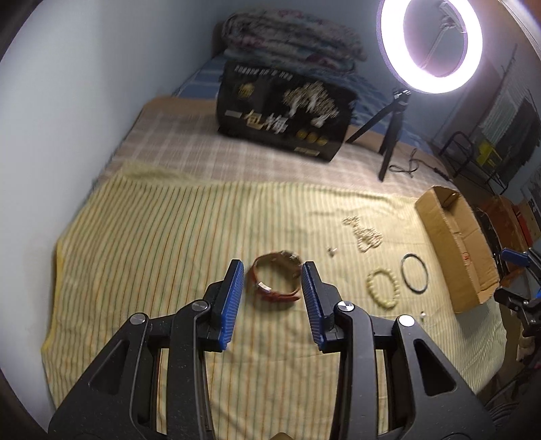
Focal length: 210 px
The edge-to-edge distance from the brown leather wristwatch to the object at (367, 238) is 10.7 cm.
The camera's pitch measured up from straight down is 36 deg.
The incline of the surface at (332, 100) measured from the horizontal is 71 deg.
